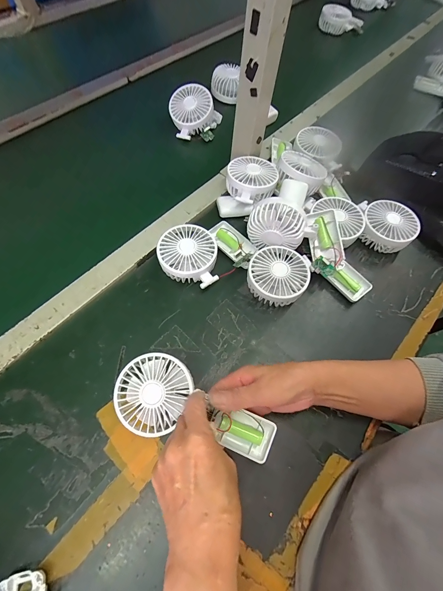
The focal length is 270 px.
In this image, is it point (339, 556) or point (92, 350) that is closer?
point (339, 556)

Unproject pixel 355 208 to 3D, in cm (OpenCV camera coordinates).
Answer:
(21.9, -14.1, 44.3)

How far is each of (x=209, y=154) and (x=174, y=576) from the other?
1.979ft

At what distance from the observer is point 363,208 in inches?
18.64

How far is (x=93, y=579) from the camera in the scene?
0.267 metres

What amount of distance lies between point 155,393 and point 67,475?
0.447 ft

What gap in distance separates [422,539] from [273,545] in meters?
0.158

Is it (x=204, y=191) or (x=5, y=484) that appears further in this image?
(x=204, y=191)

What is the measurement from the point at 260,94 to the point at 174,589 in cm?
55.1

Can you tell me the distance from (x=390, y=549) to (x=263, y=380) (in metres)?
0.153

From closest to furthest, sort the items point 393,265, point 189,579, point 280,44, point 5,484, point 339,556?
point 189,579, point 339,556, point 5,484, point 280,44, point 393,265

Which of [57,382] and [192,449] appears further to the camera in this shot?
[57,382]

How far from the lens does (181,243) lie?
400 millimetres

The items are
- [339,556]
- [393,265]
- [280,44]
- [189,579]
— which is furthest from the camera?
[393,265]

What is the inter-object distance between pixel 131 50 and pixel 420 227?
3.696 feet

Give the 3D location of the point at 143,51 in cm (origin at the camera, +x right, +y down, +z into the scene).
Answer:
(-28.1, -87.6, 97.7)

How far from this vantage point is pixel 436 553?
0.591 ft

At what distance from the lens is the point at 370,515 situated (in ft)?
0.746

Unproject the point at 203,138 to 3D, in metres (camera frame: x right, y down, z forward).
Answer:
(-0.038, -0.326, 0.564)

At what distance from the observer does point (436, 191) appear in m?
0.484

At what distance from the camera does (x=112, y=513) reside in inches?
11.53

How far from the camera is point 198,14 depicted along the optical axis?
86.4 cm

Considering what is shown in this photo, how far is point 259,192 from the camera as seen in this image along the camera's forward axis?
17.56 inches
